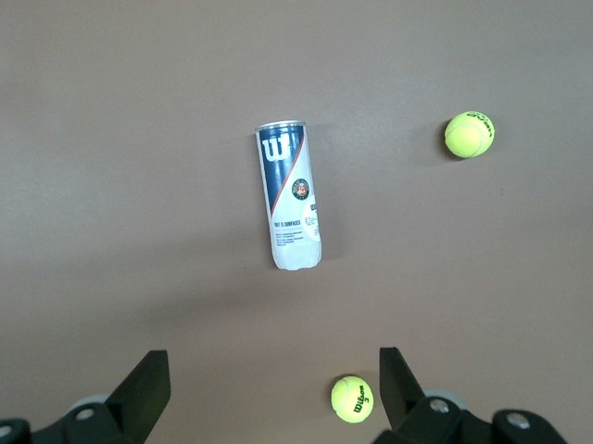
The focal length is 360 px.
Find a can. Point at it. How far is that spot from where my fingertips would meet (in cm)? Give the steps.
Where the fingertips would meet: at (275, 353), depth: about 16.4 cm
Can: at (284, 162), depth: about 50.4 cm
Forward = object depth - fingertip depth = 50.4 - 16.4 = 34.0 cm
Right of the fingertips: about -0.9 cm
Down from the fingertips: about -14.6 cm
Total distance = sqrt(forward^2 + right^2 + down^2) = sqrt(34.0^2 + (-0.9)^2 + (-14.6)^2) = 37.0 cm
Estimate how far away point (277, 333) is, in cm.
60.9
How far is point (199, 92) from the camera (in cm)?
54.7
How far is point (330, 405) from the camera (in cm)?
63.1
